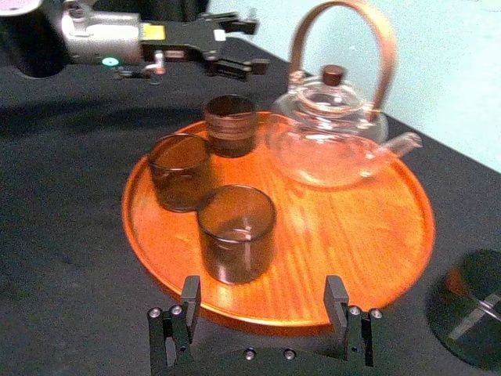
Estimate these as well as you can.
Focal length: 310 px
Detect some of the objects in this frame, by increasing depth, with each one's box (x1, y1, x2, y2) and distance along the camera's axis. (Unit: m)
- brown glass cup: [196, 185, 276, 284]; 0.309 m
- round wooden tray: [122, 143, 434, 335]; 0.315 m
- glass teapot: [266, 0, 420, 187]; 0.333 m
- brown glass cup: [148, 133, 212, 212]; 0.356 m
- brown glass cup: [204, 95, 258, 157]; 0.373 m

